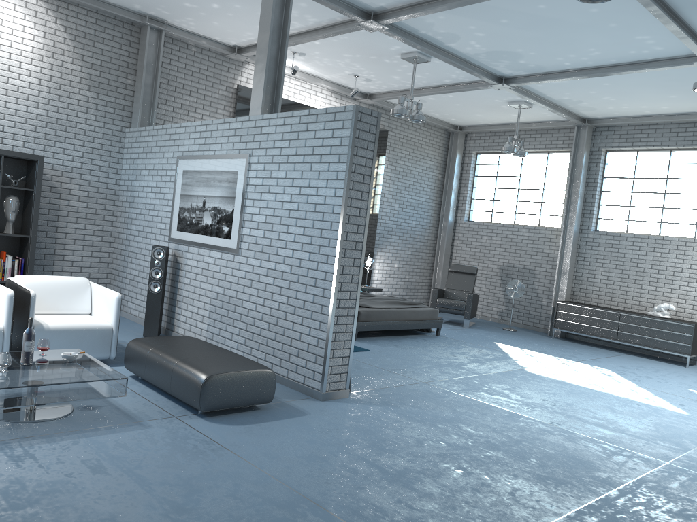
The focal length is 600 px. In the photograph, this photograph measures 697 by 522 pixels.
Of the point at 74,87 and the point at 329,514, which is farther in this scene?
the point at 74,87

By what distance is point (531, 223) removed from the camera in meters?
12.0

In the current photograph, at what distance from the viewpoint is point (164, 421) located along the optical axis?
4146 mm

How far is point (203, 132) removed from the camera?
6.73 metres

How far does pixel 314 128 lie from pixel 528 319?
7.79 meters

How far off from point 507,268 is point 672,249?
10.1 feet

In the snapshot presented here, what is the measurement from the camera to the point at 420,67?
892 cm

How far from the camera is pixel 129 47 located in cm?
813

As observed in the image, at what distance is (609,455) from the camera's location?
456cm

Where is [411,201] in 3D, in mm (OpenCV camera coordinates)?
(1300, -1230, 12466)

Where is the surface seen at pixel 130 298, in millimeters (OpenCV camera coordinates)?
(-2834, 482, 7842)

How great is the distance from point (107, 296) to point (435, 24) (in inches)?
187

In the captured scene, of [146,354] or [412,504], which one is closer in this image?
[412,504]

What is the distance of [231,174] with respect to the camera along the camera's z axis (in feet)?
20.5

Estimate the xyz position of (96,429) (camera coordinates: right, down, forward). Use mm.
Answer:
(-1613, 1077, 3860)

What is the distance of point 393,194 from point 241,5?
5606mm

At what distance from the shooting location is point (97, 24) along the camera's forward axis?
7.82 m

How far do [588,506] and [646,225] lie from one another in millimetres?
8131

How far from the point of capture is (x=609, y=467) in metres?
4.27

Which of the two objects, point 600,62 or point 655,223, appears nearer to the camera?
point 600,62

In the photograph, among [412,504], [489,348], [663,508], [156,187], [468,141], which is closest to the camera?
[412,504]

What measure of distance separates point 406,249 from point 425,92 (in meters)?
3.58

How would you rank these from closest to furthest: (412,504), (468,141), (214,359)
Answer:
(412,504) < (214,359) < (468,141)
